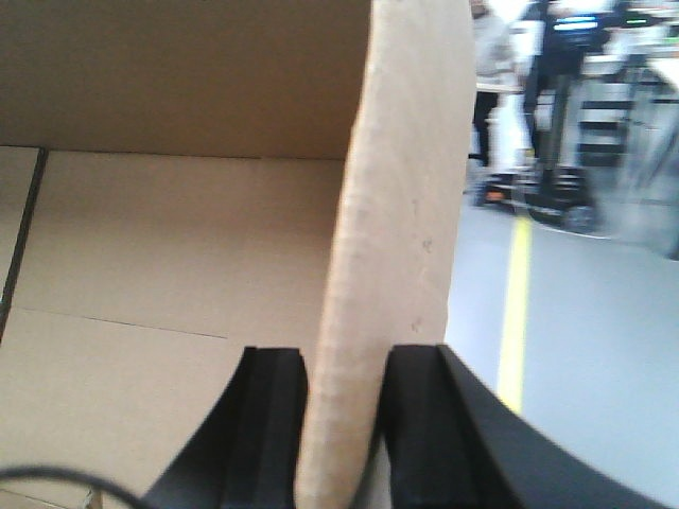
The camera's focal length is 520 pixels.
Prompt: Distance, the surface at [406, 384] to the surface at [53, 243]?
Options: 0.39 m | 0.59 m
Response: 0.39 m

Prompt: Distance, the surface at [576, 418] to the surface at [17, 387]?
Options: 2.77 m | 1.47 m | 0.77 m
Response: 1.47 m

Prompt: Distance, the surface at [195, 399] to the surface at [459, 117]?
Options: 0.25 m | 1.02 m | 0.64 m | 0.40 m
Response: 0.25 m

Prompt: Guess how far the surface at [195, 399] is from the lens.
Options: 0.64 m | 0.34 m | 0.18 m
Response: 0.34 m

